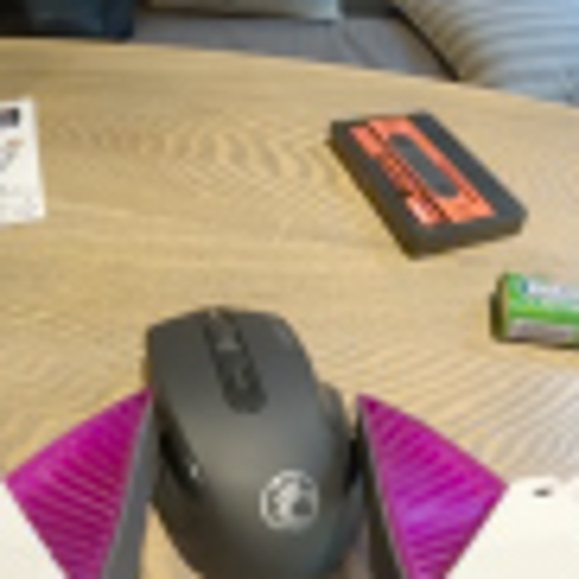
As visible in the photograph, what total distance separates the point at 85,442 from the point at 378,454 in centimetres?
7.1

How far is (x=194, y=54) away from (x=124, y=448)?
0.413 metres

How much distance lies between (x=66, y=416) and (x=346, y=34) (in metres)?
1.060

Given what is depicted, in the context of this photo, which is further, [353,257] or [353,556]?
[353,257]

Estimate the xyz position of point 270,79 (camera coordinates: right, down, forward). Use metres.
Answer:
(-0.014, -0.169, 0.428)

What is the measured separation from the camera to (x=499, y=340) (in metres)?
0.253

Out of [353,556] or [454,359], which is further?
[454,359]

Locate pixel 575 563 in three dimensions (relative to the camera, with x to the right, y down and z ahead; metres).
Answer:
(0.051, 0.051, 0.080)

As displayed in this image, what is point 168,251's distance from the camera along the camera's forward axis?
28.1cm

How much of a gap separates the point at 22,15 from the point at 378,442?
1.139 metres

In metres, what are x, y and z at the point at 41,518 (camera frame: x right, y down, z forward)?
(-0.047, 0.047, 0.095)

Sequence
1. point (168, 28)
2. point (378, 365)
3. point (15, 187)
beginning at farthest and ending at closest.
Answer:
point (168, 28) > point (15, 187) > point (378, 365)

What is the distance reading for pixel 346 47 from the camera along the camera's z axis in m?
1.023

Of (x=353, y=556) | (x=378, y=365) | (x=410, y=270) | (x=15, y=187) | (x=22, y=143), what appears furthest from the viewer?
(x=22, y=143)

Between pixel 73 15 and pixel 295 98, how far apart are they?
30.99 inches

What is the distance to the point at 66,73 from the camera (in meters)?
0.422

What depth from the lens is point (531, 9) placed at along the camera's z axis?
3.132 feet

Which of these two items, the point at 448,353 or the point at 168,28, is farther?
the point at 168,28

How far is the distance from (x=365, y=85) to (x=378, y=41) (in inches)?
28.40

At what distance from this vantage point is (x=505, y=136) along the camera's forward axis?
390 mm

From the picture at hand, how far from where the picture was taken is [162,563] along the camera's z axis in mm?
174

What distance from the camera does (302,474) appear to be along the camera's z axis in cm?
14.3

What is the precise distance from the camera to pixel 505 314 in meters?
0.246
